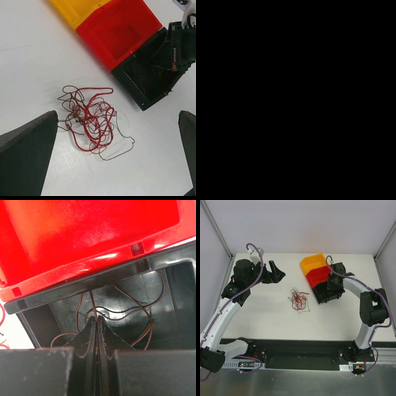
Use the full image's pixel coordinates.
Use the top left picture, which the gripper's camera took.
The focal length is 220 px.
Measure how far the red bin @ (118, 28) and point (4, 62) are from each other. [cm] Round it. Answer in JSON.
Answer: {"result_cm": 29}
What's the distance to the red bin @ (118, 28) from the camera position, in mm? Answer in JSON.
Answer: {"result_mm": 565}
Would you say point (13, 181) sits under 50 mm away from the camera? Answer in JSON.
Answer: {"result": false}
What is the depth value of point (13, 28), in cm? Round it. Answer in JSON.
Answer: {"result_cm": 46}
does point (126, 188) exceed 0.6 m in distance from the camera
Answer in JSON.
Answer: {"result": false}
